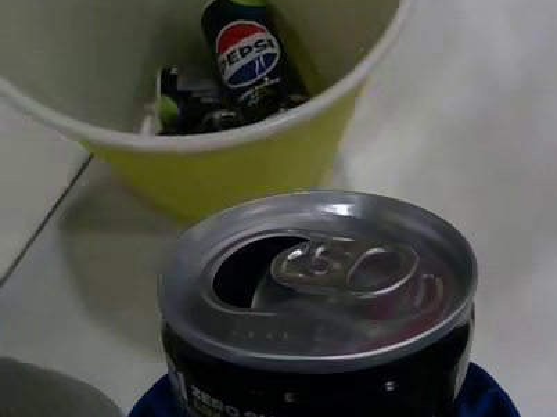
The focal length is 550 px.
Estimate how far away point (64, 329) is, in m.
0.394
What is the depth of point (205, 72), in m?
0.436
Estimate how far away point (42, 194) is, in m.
0.423
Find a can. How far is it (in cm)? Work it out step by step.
Pixel: (243, 36)
Endpoints: (219, 67), (280, 40)
Size in pixels = √((280 − 219)² + (67 − 40)²) = 67 px
Real size ≈ 4.5 cm
Depth = focal length × real size / size in pixels = 550 × 4.5 / 67 = 36.9 cm
